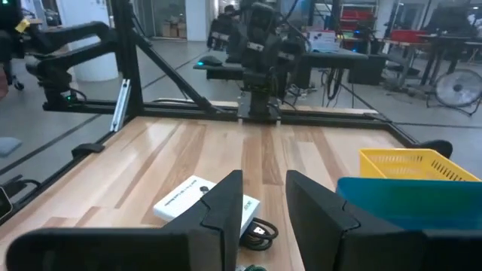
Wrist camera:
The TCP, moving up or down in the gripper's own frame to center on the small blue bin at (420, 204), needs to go 17cm down.
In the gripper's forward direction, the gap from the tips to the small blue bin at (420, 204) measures 21cm.
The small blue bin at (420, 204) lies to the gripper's right.
